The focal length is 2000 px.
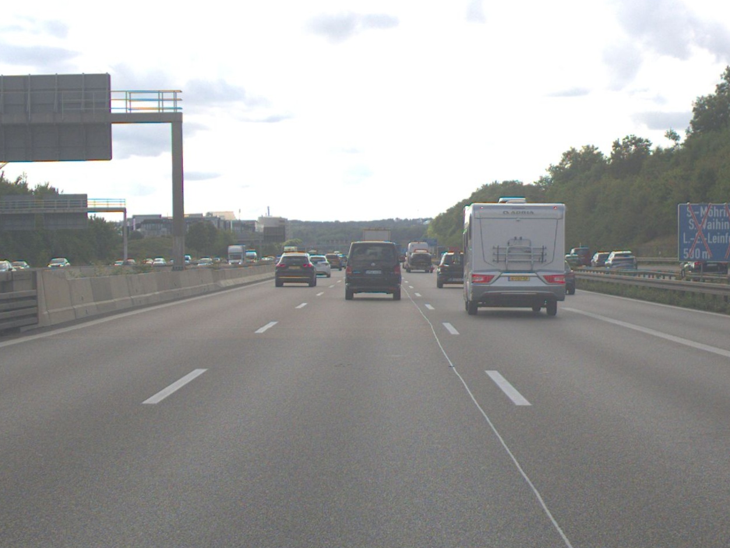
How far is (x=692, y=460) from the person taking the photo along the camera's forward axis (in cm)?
1477

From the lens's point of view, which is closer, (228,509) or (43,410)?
(228,509)

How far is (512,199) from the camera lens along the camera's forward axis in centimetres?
4707

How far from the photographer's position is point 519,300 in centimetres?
4857

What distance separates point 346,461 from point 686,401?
22.3 feet

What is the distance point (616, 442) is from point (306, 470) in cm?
331

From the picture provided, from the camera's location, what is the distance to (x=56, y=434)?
1665 centimetres

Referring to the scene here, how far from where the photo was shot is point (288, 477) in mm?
13845

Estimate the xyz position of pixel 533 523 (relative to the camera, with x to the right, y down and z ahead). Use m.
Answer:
(0.96, 1.41, 11.35)

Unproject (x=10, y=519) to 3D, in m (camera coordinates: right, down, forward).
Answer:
(-2.00, 1.37, 11.29)

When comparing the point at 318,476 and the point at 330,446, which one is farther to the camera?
the point at 330,446

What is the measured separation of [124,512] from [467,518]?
2.02m

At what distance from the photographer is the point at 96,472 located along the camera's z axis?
545 inches

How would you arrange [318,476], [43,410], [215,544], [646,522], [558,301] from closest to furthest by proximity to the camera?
[215,544], [646,522], [318,476], [43,410], [558,301]

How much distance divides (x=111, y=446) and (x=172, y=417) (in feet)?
8.78

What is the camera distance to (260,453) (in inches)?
594

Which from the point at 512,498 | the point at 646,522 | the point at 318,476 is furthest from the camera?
the point at 318,476

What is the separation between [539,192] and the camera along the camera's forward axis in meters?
48.6

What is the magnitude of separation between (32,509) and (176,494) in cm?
100

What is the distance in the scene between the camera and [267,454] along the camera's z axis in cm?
1502

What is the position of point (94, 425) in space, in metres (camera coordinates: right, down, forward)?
(-2.37, 1.31, 17.50)

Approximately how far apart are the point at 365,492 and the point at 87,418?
605cm

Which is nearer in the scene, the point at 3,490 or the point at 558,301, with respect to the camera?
the point at 3,490
